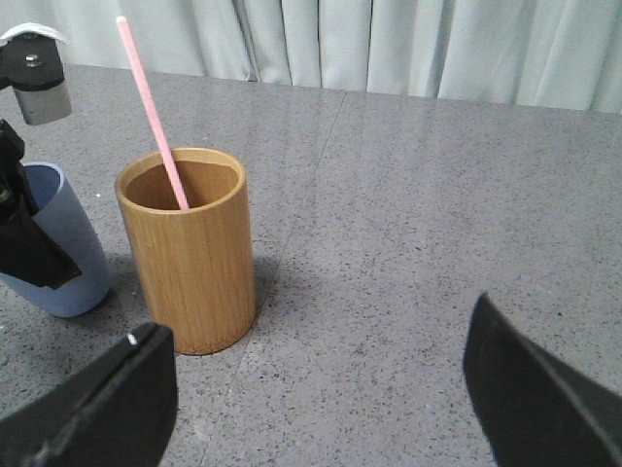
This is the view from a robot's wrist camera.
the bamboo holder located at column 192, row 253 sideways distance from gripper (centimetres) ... left by 7.6
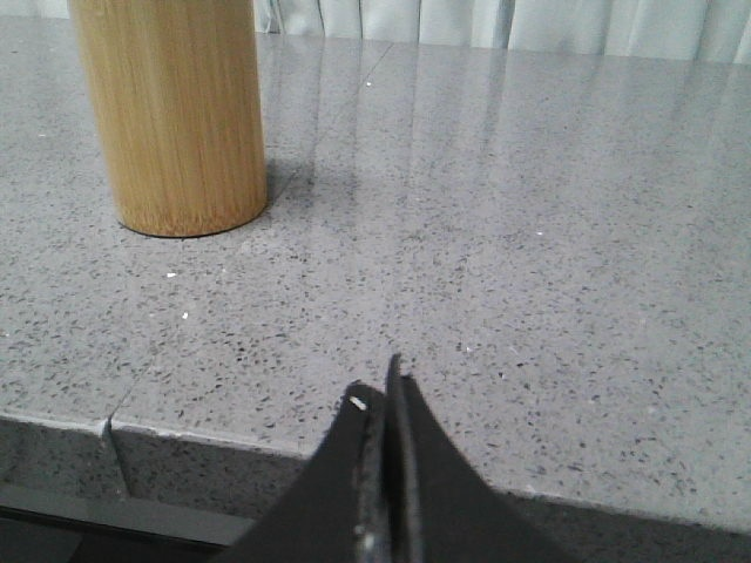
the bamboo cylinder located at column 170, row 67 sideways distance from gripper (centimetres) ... left by 9.1
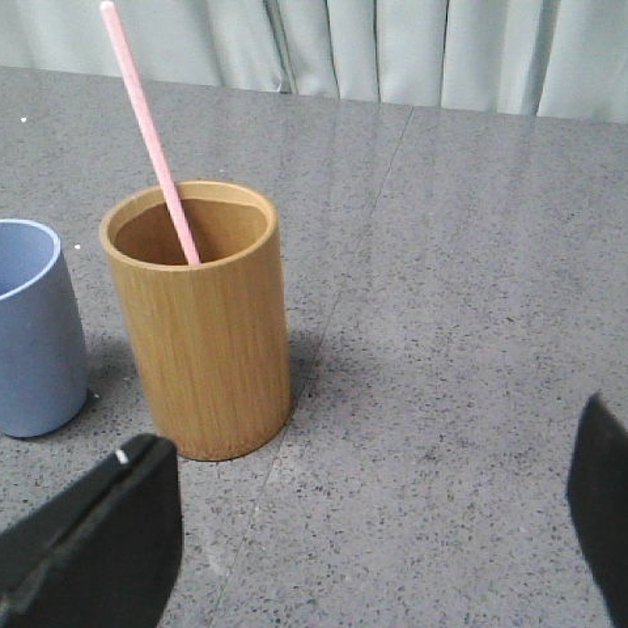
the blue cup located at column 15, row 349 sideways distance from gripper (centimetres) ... left by 17.2
